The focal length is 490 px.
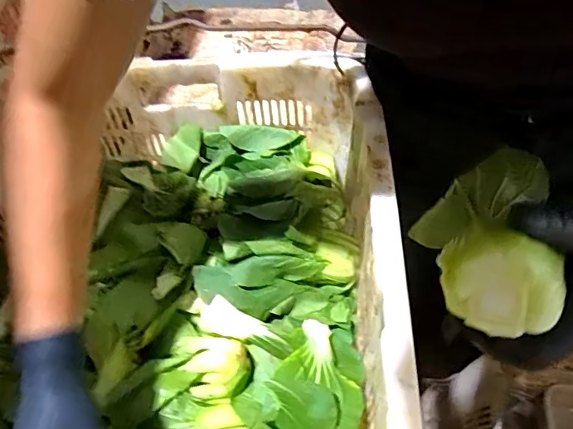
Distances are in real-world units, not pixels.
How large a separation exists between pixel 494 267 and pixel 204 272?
38.7 cm

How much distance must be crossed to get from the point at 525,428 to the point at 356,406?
42.5 cm

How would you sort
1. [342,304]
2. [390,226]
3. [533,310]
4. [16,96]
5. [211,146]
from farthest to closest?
[211,146]
[342,304]
[390,226]
[16,96]
[533,310]

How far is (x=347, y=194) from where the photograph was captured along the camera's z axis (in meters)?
0.609

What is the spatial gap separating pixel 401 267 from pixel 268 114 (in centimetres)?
32.6

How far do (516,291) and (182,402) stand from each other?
0.363 m

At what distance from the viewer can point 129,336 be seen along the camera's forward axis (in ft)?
1.714

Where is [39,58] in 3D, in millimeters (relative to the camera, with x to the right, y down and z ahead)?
(-169, -107, 338)

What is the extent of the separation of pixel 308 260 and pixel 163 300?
0.169 meters

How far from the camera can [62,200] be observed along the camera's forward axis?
1.221 feet

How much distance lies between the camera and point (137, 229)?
0.619 metres

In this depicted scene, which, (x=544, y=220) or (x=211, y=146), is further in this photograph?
(x=211, y=146)

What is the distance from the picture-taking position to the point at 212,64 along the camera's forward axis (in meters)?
0.583

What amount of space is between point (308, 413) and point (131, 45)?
33.9 centimetres

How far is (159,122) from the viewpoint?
0.662 m

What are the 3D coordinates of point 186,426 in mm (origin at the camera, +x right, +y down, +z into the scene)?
(-95, 203, 467)

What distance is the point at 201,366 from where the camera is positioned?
1.659 ft

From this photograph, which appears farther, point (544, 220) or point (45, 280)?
point (45, 280)

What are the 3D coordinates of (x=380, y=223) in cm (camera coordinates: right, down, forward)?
(8.4, 0.8, 43.2)

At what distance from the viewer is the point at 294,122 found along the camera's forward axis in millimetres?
653

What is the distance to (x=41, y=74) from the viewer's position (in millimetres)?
341

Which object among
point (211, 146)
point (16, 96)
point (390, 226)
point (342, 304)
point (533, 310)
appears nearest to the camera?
point (533, 310)

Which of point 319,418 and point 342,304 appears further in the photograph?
point 342,304
